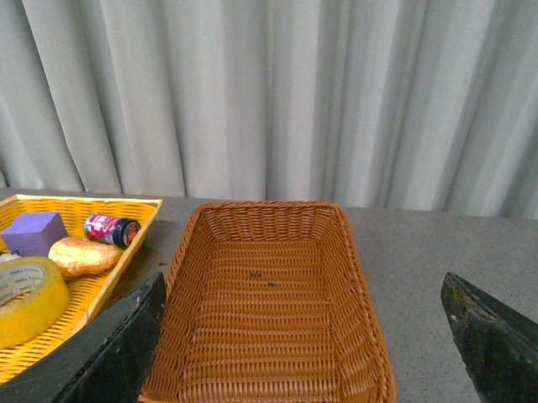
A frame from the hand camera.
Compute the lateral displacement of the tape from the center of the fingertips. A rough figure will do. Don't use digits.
Left by thirty centimetres
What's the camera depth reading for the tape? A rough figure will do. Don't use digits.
Thirty-nine centimetres
